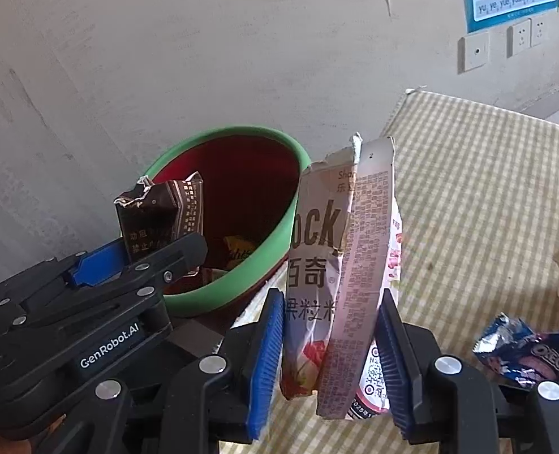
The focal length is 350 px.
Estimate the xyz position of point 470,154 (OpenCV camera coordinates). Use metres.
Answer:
(0.197, -0.076, 0.317)

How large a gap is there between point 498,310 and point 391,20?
1.734 feet

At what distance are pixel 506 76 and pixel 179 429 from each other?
3.174 feet

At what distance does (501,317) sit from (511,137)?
8.65 inches

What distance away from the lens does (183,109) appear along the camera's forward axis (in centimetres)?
52.3

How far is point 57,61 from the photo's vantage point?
1.279 ft

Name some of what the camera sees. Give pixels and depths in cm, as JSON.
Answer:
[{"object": "flattened white Pocky box", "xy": [345, 281], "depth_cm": 10.8}, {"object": "checked tablecloth", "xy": [523, 196], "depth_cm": 26.7}, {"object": "bin", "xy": [235, 281], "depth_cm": 28.8}, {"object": "blue Oreo wrapper", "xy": [551, 366], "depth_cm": 16.4}]

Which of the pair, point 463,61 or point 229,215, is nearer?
point 229,215

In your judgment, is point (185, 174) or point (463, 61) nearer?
point (185, 174)

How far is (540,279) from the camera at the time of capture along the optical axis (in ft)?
0.722

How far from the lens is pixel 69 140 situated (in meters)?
0.480

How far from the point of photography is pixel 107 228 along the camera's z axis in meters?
0.621

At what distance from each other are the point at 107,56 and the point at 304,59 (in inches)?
12.43

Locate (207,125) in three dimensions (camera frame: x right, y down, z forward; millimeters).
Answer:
(-123, -167, 557)

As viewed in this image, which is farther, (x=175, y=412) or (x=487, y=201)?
(x=487, y=201)

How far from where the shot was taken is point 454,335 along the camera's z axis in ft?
0.739

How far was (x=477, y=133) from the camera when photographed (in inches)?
13.06

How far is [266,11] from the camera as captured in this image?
1.485 ft
